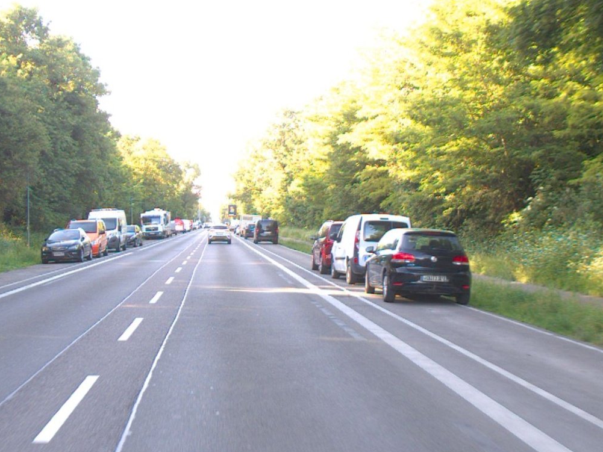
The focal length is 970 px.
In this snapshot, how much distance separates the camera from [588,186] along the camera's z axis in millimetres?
31091

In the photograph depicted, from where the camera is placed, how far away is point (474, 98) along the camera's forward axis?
126 ft

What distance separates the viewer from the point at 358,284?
80.0 ft

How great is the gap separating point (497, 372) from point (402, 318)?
18.7 ft

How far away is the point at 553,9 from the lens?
59.1 ft

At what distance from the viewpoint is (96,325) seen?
14.4 metres

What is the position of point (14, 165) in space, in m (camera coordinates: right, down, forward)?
(-15.03, -3.00, 50.05)

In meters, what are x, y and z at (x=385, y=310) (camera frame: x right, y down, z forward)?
(1.46, 1.41, 17.12)

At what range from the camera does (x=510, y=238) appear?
34597 millimetres

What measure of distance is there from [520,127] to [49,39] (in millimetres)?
47662

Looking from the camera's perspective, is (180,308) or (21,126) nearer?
(180,308)

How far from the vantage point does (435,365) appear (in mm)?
10690

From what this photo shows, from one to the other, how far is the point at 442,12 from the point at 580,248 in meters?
13.8

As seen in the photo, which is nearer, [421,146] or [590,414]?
[590,414]

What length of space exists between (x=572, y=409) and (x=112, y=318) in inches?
346

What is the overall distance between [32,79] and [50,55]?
15.0 feet

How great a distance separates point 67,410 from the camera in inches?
305

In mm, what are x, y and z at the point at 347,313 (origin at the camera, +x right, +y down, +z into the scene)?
(768, 1409, 16416)

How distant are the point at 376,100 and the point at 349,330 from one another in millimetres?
47661

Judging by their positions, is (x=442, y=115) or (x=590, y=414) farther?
(x=442, y=115)

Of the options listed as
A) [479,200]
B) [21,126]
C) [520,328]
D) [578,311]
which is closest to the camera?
[520,328]

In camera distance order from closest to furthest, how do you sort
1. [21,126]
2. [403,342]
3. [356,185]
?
1. [403,342]
2. [21,126]
3. [356,185]

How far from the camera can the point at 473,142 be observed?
127ft
